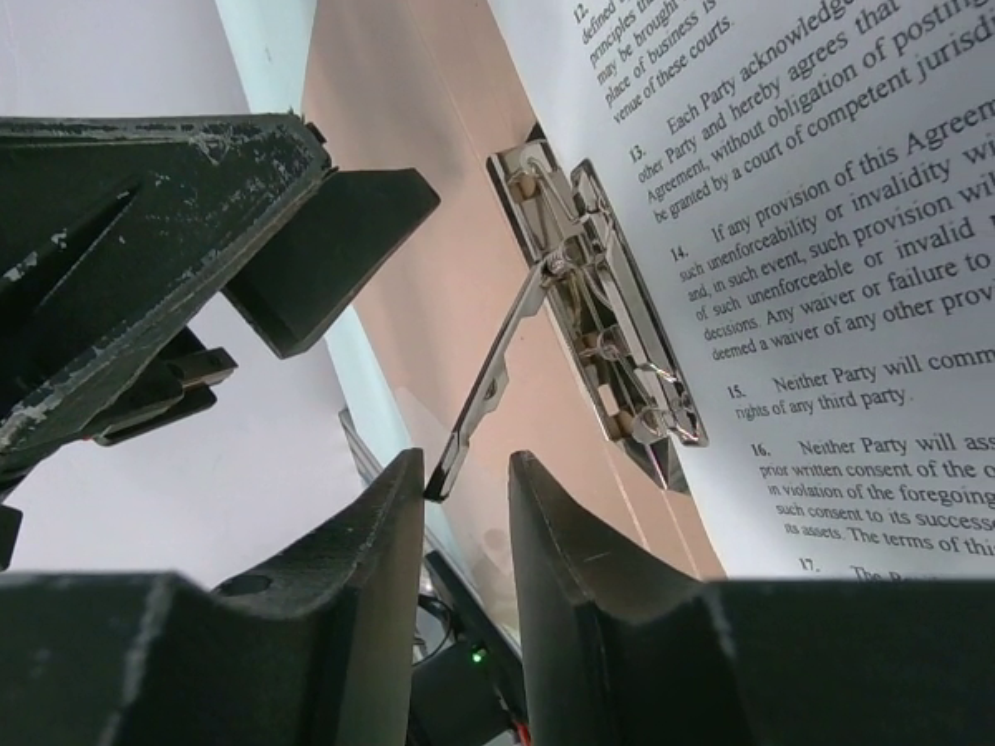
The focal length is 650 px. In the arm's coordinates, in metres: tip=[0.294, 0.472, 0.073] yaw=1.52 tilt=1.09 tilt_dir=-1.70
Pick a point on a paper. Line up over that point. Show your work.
Paper: at (790, 143)
Where the gripper would land: (635, 383)
Error right in the image ≈ 0.012 m
Error up in the image ≈ 0.067 m
Image right, in the arm's axes = (cos(yaw), sin(yaw)) = (cos(1.52), sin(1.52)) = (0.051, 0.999)
Image up, in the arm's axes = (-sin(yaw), cos(yaw)) = (-0.999, 0.051)
Move = error right · image right + error up · image up = 0.012 · (0.051, 0.999) + 0.067 · (-0.999, 0.051) = (-0.066, 0.015) m
Target = tip + move = (0.294, 0.472) + (-0.066, 0.015) = (0.228, 0.487) m
Distance to move = √((-0.066)² + 0.015²) = 0.068 m
Lined up already (within 0.02 m)? 0.068 ≥ 0.02, so no
